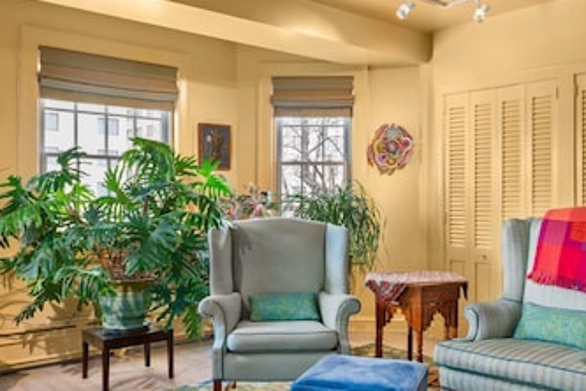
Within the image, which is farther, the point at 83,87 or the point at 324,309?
the point at 83,87

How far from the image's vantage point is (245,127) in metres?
5.54

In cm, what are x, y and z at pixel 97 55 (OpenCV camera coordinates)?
(-151, -109, 478)

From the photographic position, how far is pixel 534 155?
4566 millimetres

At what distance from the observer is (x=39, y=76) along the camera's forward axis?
4.49m

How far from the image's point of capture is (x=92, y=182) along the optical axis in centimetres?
486

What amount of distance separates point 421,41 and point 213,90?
6.15ft

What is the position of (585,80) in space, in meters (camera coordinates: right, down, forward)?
(2.08, -0.82, 4.27)

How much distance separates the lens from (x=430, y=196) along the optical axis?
531 cm

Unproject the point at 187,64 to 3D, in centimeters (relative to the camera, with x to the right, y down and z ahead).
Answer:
(-90, -112, 524)

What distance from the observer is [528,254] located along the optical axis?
3.31 metres

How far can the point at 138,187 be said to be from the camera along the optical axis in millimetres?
4220

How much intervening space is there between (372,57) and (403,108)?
581 millimetres

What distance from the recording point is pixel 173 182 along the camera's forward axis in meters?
4.30

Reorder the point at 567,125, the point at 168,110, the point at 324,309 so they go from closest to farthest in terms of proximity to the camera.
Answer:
the point at 324,309 → the point at 567,125 → the point at 168,110

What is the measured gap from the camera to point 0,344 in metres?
4.26

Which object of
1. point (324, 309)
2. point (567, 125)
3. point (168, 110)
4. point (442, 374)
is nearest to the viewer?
point (442, 374)

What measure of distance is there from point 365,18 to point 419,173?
143 cm

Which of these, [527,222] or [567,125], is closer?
[527,222]

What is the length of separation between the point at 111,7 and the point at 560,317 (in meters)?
3.23

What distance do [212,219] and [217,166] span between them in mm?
1021

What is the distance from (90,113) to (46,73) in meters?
0.48

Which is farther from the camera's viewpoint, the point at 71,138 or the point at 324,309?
the point at 71,138
